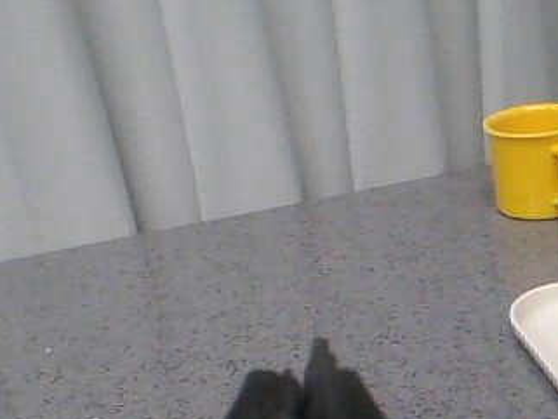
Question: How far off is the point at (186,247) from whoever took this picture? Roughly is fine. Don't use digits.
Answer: twenty-eight inches

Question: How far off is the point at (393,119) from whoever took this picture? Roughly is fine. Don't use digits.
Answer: twenty-nine inches

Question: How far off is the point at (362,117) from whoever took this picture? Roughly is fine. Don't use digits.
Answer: twenty-nine inches

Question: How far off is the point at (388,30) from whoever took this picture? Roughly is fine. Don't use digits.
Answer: twenty-eight inches

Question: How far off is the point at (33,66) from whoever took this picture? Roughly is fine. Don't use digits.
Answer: twenty-seven inches

